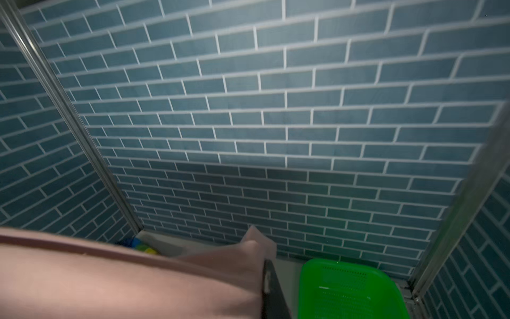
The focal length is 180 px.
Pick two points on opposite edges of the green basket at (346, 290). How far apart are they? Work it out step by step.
Actual size ≈ 26.8 cm
Edge pixels: (299, 288), (398, 288)
Size in pixels = 398 - 299 = 99 px
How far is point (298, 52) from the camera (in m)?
0.380
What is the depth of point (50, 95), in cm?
57.6
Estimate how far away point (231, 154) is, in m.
0.575
